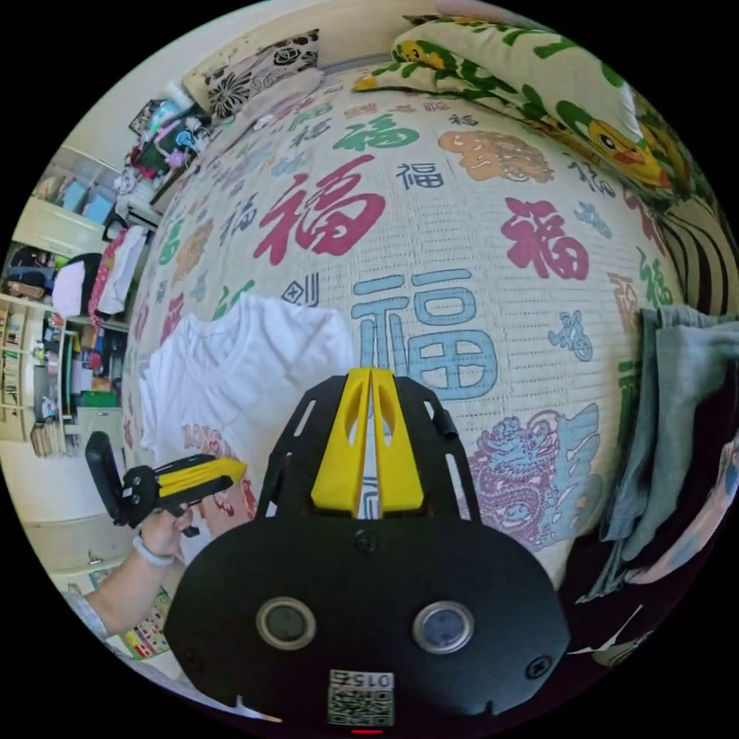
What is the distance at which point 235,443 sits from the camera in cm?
25.0

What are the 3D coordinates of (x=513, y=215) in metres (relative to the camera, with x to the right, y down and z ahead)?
(0.171, -0.185, 0.179)

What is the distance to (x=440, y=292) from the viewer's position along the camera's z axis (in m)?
0.195

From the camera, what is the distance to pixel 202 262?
1.050ft

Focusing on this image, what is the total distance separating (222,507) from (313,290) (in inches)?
13.78

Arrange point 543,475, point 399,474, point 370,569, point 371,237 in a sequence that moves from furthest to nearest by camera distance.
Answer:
point 371,237, point 543,475, point 399,474, point 370,569

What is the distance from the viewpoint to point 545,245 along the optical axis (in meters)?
0.168

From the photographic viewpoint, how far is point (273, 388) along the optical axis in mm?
236

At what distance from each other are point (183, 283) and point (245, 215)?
0.201 meters

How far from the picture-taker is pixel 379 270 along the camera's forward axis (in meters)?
0.213

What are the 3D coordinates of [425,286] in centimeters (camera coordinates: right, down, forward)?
(5.6, -8.6, 19.9)

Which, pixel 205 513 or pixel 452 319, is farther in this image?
pixel 205 513

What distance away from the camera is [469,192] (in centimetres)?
19.4

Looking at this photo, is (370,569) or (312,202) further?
(312,202)

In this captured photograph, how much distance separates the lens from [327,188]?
9.62 inches

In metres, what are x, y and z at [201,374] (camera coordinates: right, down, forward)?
(-0.258, 0.001, 0.278)

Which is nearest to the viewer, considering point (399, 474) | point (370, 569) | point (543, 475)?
point (370, 569)

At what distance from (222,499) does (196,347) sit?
0.245 meters

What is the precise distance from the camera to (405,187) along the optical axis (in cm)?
21.4

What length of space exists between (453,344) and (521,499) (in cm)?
16.7

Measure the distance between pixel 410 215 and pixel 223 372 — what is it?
0.309 meters

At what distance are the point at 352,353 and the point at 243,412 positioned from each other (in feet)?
0.530

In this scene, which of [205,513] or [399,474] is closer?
[399,474]
